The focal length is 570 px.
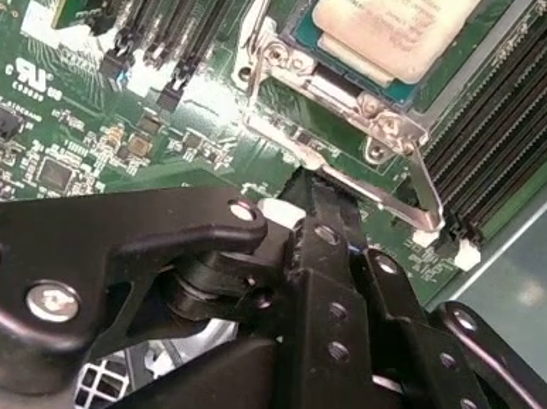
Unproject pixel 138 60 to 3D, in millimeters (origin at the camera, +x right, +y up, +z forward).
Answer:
(-44, 47, 184)

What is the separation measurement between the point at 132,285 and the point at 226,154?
12.3 centimetres

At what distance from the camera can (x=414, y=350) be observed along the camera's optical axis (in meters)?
0.093

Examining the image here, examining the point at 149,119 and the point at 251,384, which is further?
the point at 149,119

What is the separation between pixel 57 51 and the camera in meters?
0.196

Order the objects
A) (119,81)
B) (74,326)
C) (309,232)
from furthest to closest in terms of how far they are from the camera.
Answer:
(119,81) → (309,232) → (74,326)

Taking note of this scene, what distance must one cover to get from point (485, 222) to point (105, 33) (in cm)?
15.5

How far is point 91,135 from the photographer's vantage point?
21.1 cm

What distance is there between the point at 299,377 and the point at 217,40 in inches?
5.65

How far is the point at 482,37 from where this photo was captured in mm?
188

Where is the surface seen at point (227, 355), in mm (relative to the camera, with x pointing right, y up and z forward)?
(-7, -22, 80)

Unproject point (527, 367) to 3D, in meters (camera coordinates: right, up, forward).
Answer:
(0.051, -0.033, 0.110)

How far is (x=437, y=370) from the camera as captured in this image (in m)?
0.089

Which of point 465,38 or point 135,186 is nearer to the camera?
point 465,38

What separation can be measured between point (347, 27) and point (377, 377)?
0.122 m

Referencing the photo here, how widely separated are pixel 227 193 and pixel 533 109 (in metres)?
0.132

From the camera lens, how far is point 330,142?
0.209m

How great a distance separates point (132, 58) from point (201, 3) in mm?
29

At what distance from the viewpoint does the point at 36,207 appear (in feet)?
0.278

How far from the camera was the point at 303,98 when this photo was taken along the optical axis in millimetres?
201

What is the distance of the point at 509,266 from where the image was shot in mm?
214

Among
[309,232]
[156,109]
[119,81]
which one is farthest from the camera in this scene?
[156,109]
